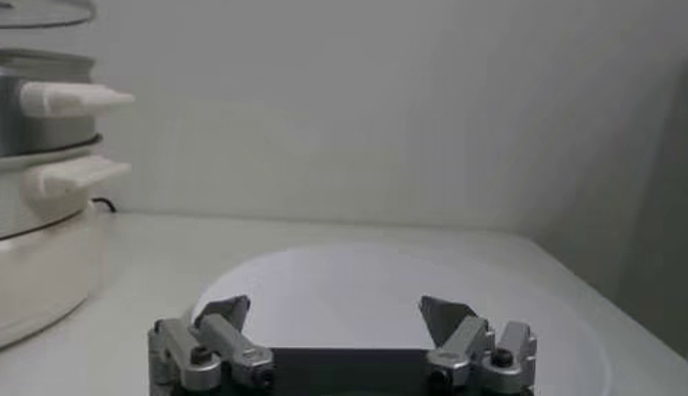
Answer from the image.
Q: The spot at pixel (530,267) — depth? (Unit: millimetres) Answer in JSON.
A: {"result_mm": 581}
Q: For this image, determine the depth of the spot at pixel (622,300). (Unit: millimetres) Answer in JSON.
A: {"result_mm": 758}
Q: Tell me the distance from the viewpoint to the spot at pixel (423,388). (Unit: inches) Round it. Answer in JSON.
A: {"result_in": 6}
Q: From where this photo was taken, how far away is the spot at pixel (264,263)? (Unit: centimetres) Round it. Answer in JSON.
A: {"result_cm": 45}
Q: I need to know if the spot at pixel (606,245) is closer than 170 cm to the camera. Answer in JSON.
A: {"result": true}
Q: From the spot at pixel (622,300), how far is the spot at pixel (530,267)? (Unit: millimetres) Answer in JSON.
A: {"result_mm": 290}
